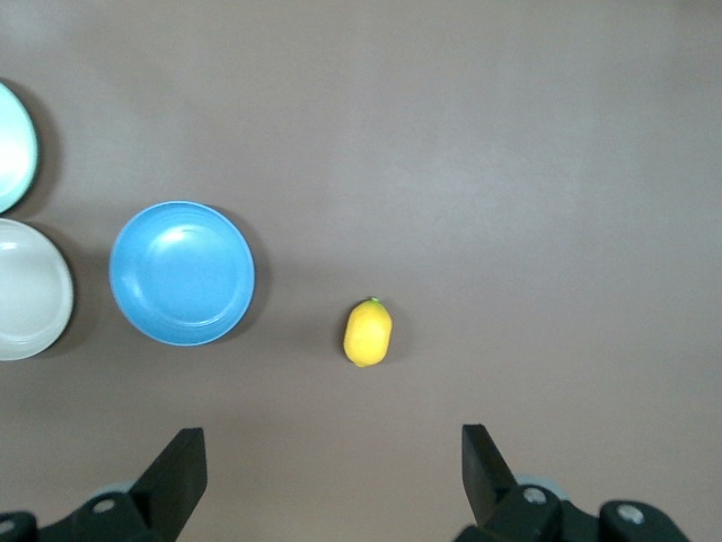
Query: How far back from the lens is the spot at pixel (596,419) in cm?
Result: I'd estimate 62.0 centimetres.
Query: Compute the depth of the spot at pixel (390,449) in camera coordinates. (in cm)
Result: Approximately 64.1 centimetres.
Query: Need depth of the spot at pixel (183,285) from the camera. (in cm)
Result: Roughly 61.7 centimetres.
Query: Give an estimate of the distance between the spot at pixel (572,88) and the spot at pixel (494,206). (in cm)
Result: About 18.1 centimetres, straight-line.
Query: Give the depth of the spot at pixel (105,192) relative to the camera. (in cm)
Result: Estimated at 61.2 centimetres.
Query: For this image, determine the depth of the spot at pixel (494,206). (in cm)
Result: Maybe 59.1 centimetres.
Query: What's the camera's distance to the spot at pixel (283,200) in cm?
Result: 60.3 centimetres.
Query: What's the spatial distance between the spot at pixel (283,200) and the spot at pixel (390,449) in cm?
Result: Close to 39.2 centimetres.
